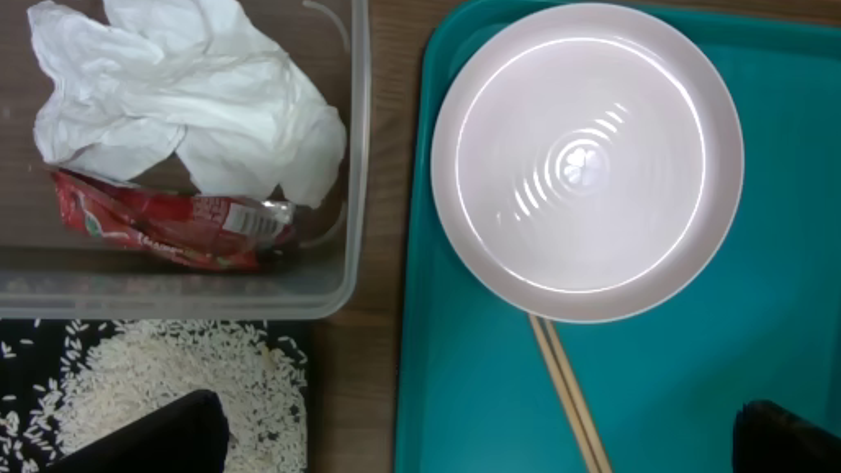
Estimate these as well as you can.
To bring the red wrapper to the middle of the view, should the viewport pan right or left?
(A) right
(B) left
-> B
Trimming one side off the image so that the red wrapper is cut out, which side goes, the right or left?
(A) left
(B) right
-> A
